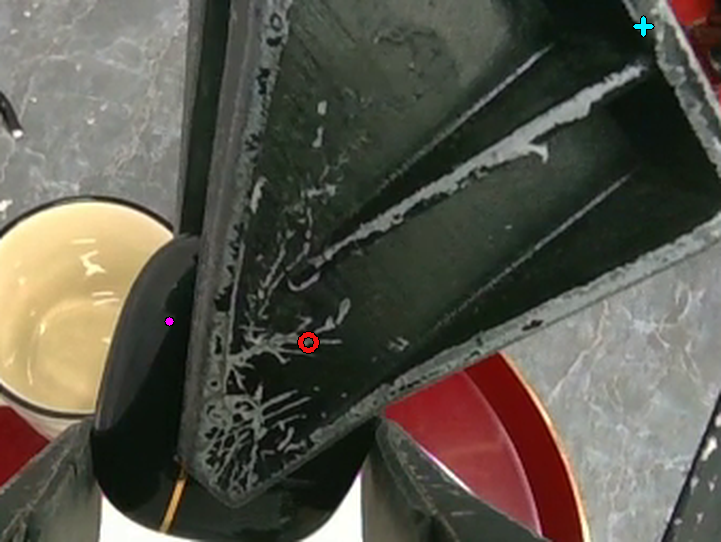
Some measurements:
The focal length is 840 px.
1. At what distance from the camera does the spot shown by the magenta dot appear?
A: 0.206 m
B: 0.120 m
B
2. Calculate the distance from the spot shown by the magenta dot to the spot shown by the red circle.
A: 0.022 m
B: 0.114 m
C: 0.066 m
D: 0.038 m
A
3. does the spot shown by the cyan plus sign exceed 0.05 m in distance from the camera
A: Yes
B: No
A
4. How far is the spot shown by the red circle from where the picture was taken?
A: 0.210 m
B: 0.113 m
B
